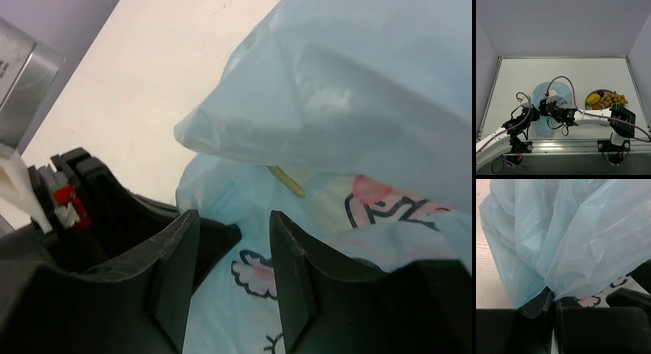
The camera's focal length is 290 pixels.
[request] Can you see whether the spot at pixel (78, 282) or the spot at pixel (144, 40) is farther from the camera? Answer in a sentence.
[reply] Of the spot at pixel (78, 282) and the spot at pixel (144, 40), the one with the larger depth is the spot at pixel (144, 40).
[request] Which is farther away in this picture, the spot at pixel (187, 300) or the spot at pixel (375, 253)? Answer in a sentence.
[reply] In this photo, of the spot at pixel (187, 300) and the spot at pixel (375, 253), the more distant one is the spot at pixel (375, 253).
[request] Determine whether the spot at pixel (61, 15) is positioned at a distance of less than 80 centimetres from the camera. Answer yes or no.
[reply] yes
